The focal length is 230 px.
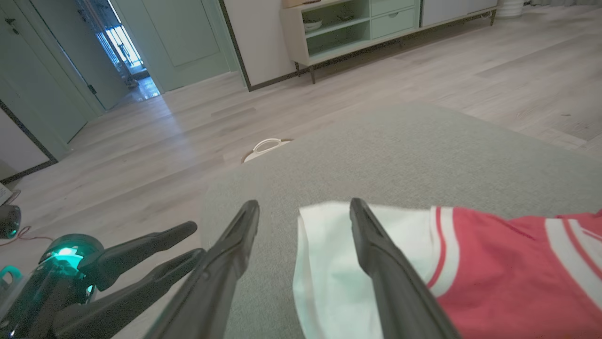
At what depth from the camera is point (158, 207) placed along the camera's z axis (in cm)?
102.5

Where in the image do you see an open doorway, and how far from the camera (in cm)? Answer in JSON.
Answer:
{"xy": [118, 43], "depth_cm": 288.7}

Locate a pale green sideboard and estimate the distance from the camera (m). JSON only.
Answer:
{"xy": [357, 23], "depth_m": 1.793}

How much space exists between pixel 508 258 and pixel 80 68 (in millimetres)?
3589

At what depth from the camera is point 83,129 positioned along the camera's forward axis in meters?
2.366

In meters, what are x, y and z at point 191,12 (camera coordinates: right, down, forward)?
(-1.149, -1.834, 2.344)

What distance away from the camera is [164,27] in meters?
2.320

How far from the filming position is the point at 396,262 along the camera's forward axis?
0.234 feet

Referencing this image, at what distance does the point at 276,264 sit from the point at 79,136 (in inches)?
115.60

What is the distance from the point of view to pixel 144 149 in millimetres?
1576

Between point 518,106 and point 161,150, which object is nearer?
point 518,106

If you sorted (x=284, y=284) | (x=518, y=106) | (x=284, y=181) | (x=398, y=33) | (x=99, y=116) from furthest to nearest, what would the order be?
1. (x=99, y=116)
2. (x=398, y=33)
3. (x=518, y=106)
4. (x=284, y=181)
5. (x=284, y=284)

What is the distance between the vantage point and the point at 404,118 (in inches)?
16.77

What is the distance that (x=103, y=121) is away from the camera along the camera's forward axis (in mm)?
2410

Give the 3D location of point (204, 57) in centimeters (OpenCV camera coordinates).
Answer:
(-111.2, -151.6, 262.8)

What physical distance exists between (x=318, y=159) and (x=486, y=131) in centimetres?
26.1

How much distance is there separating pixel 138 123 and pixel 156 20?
113.2 cm

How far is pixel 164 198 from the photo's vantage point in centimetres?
107.4

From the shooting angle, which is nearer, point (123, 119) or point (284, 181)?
point (284, 181)
